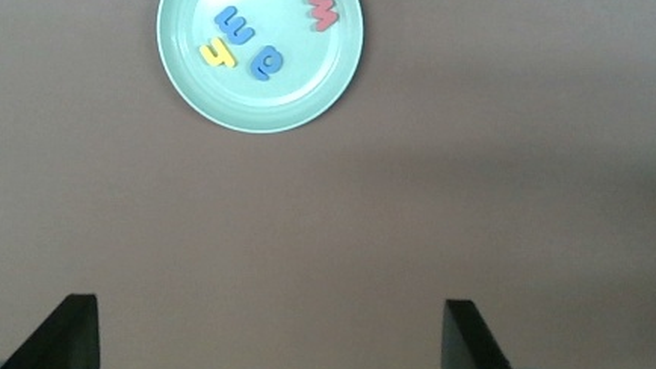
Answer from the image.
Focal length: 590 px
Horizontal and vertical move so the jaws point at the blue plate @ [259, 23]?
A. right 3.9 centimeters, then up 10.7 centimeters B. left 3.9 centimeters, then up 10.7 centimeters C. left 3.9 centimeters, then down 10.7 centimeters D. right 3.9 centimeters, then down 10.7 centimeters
B
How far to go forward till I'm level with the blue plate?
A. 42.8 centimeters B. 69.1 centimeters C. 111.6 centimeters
A
